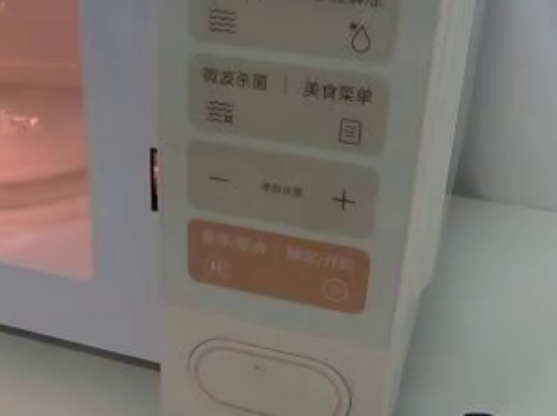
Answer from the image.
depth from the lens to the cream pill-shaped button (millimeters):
252
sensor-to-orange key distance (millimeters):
231
